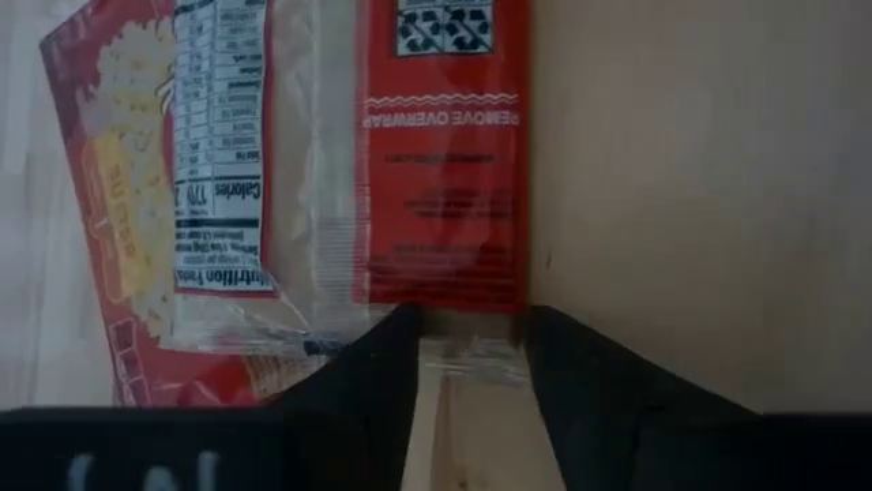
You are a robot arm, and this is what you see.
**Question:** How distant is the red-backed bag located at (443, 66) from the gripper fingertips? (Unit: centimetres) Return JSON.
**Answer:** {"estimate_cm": 6.1}

